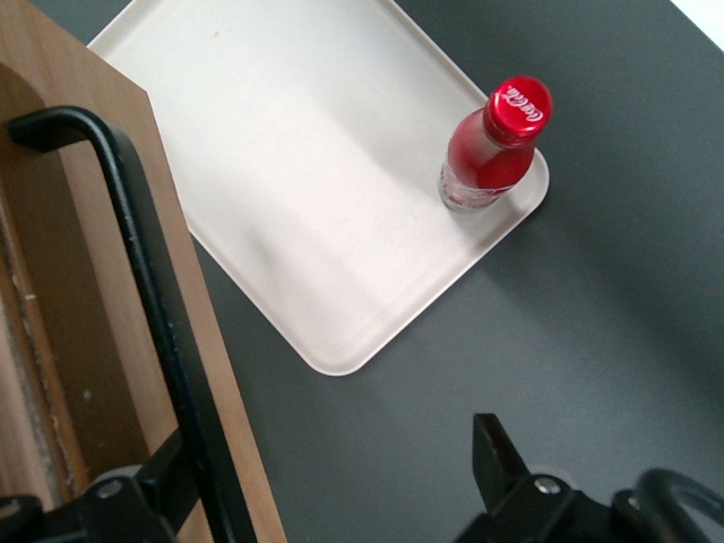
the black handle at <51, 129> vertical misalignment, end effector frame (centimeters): 9.7 up
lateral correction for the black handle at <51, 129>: left
